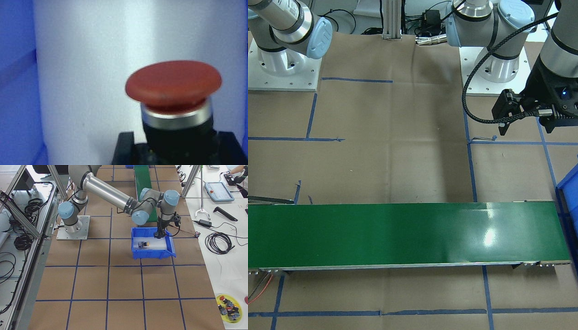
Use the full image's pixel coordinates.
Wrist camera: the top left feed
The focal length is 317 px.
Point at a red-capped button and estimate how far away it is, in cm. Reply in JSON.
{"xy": [173, 82], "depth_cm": 13.9}
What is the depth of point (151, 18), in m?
0.27
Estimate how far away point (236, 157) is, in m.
0.13
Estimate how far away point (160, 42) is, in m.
0.27
